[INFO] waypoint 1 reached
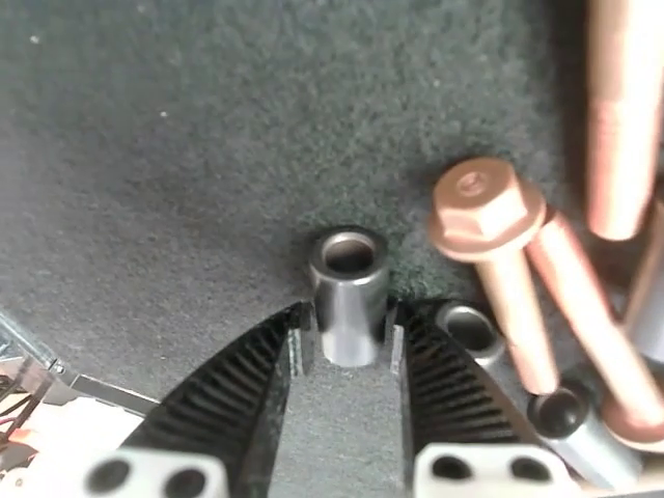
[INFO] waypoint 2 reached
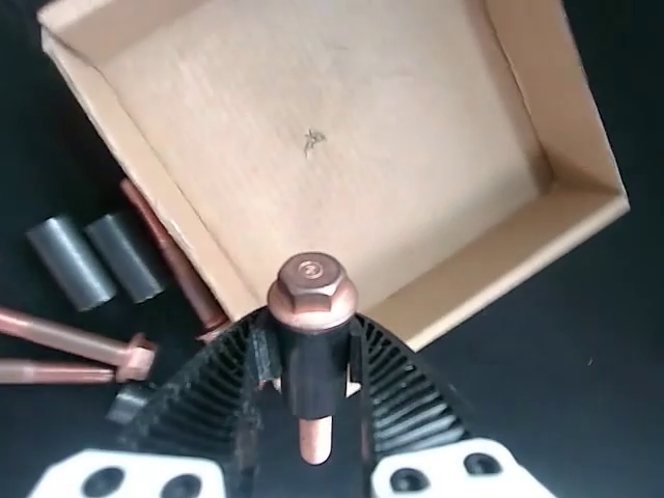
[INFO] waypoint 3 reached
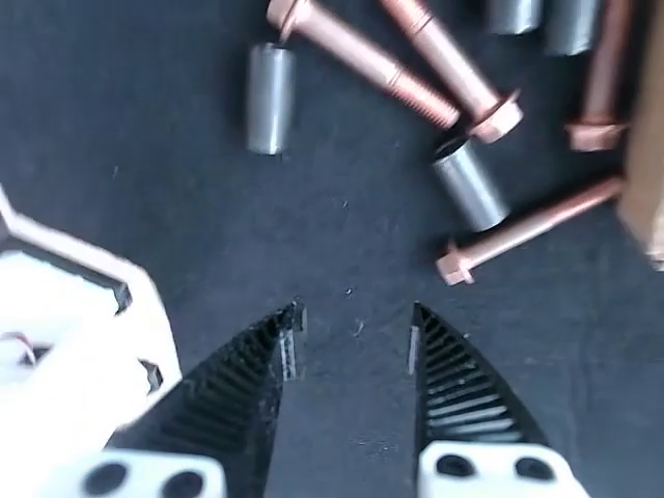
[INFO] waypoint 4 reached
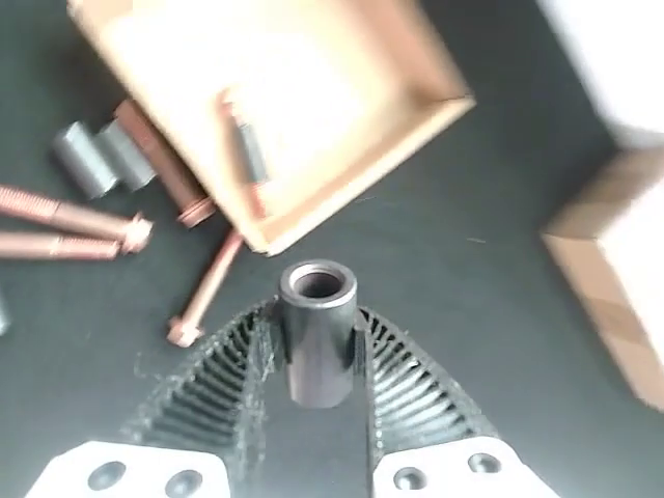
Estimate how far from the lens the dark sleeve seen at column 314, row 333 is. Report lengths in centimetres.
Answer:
11.4 cm
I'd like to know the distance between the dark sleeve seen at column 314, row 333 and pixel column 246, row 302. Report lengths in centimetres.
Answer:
19.3 cm
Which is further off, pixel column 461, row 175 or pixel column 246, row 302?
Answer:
pixel column 461, row 175
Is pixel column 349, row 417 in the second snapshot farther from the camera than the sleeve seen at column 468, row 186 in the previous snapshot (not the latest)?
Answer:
yep
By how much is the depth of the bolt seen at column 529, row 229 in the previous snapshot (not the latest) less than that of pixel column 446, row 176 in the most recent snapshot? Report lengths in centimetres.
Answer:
15.0 cm
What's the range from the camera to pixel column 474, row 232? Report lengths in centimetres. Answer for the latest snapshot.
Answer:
35.8 cm
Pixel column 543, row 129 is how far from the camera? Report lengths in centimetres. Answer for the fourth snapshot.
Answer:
37.3 cm
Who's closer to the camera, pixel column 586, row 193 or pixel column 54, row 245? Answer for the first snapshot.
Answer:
pixel column 586, row 193
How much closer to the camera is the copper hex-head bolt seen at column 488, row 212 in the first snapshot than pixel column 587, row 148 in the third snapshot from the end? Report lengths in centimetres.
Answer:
12.3 cm
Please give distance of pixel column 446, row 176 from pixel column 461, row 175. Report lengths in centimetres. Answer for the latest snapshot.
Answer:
1.3 cm
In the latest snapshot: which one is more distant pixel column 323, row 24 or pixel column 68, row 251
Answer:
pixel column 323, row 24
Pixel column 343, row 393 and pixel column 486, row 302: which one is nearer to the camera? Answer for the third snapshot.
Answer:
pixel column 486, row 302
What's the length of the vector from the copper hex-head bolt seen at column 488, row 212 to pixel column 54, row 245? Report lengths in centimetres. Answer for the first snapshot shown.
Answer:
13.3 cm
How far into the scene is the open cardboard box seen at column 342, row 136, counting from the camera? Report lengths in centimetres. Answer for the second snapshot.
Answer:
20.7 cm
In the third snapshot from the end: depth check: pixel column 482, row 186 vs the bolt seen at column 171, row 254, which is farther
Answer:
pixel column 482, row 186
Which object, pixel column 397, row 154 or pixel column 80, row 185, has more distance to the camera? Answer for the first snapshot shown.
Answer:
pixel column 80, row 185
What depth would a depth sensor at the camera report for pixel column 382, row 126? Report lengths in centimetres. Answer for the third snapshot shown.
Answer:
18.7 cm
